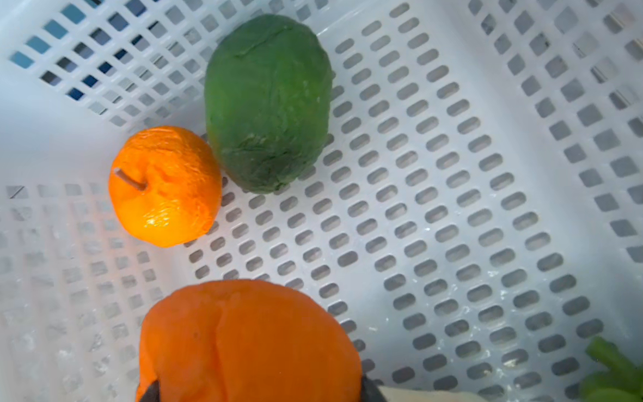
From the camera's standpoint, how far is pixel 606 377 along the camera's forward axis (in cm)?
16.0

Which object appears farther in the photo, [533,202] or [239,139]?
[533,202]

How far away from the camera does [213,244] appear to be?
20.8 cm

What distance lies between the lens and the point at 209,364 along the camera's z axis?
0.254ft

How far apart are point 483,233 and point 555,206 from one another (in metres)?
0.030

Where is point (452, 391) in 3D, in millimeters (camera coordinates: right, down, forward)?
(58, 82, 184)

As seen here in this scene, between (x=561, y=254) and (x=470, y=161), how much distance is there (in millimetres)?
53

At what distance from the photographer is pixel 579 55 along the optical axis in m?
0.147

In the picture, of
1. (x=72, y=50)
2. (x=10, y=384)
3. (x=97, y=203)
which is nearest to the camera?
(x=10, y=384)

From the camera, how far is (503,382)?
0.597 ft

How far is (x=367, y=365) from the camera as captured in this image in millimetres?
191

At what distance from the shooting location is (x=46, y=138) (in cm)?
16.3

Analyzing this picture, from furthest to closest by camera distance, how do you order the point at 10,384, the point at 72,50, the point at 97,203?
the point at 97,203 > the point at 72,50 > the point at 10,384

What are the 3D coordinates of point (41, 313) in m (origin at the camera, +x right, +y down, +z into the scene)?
(-0.117, 0.044, 0.138)

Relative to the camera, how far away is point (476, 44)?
0.185m

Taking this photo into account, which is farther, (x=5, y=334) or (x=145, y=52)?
(x=145, y=52)

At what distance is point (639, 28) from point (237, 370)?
14.7 centimetres

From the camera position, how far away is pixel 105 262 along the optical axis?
174 millimetres

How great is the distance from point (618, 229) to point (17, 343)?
24.0 cm

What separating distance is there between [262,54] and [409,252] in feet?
0.374

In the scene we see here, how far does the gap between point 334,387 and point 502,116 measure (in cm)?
15.0

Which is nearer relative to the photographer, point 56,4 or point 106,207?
point 56,4

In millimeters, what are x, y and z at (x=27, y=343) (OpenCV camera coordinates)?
(-116, 53, 130)
